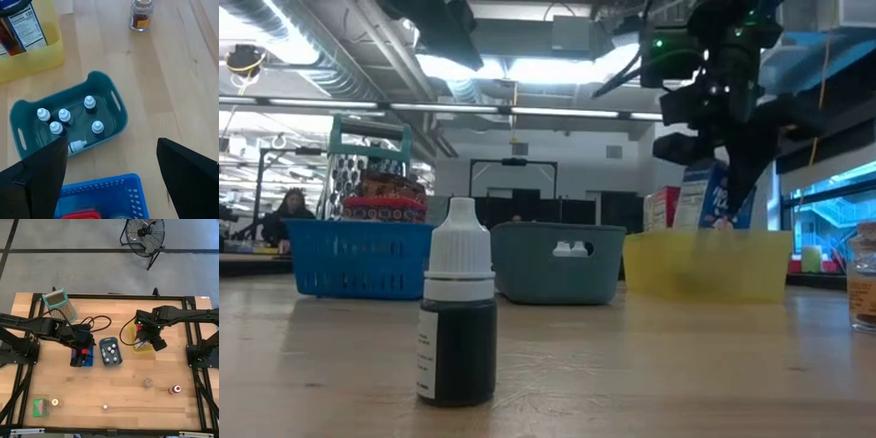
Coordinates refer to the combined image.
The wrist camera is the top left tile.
Prompt: Give the lateral move that would center the gripper on the grey-blue tray at (22, 130). Report lengths in millimetres.
Response: left: 116

Prompt: What's the along-axis gap between the gripper tips and the grey-blue tray at (22, 130), in millimetres? Just the number.
Response: 166

